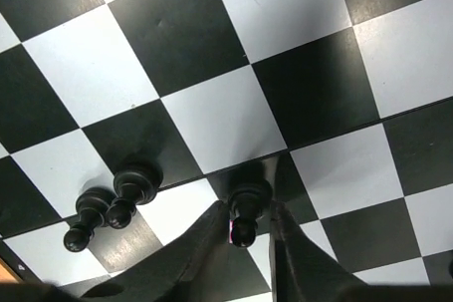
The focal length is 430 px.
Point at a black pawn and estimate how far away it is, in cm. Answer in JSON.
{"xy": [95, 198], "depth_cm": 15.6}
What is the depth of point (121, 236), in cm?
17.1
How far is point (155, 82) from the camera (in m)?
0.13
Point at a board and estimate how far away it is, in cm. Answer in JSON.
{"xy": [435, 64], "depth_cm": 12.5}
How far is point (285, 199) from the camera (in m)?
0.16
